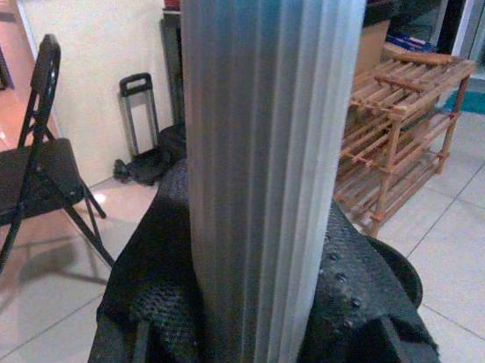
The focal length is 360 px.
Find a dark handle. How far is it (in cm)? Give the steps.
Location: (126, 91)
Edges: (119, 88), (151, 79)
Apparent size = √((151 - 119)² + (88 - 79)²) = 33 px
Actual size ≈ 14.2 cm
Depth = focal length · actual size / apparent size = 360 · 14.2 / 33 = 154.9 cm
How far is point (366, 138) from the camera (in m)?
1.182
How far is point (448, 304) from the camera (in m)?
0.938
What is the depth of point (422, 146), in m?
1.163
